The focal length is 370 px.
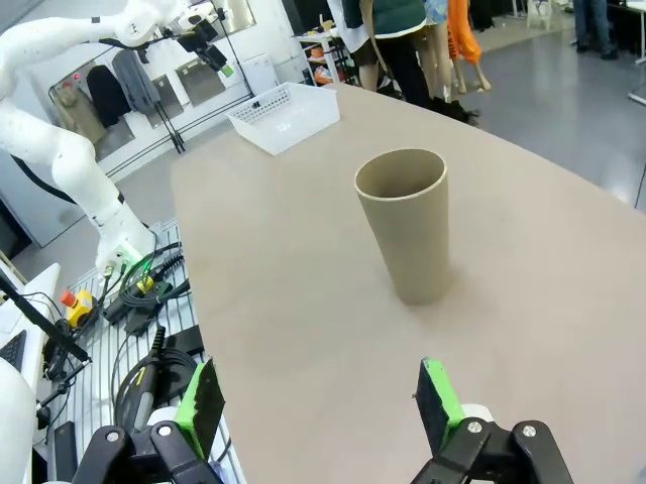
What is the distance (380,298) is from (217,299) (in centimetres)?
23.7

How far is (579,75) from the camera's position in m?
2.456

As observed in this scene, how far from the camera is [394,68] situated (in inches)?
76.49

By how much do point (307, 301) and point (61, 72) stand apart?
3.833m

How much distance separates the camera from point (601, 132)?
1.811 meters

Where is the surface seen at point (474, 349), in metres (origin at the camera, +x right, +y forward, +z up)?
(0.151, 0.341, -0.095)

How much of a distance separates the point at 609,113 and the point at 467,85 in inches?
48.57

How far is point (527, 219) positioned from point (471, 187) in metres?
0.110

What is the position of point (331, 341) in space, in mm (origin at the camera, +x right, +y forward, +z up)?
(7, 404, -97)

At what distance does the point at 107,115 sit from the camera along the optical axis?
10.045 feet

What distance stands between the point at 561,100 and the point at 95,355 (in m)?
3.115

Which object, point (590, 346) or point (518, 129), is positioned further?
point (518, 129)

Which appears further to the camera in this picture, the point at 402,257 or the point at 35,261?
the point at 35,261

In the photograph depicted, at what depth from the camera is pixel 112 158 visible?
3421 millimetres

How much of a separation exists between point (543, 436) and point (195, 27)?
0.922m

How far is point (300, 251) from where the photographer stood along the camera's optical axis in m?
0.533

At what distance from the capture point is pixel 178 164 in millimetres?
981

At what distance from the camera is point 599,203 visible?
414 millimetres

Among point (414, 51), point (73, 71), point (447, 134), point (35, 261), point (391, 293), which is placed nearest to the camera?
point (391, 293)

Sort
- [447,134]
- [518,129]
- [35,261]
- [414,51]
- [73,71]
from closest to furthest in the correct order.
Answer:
1. [447,134]
2. [414,51]
3. [518,129]
4. [73,71]
5. [35,261]

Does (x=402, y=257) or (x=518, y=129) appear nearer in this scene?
(x=402, y=257)

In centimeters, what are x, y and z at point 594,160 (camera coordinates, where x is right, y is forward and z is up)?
(154.5, 165.5, 54.4)

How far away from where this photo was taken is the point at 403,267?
36.4 cm
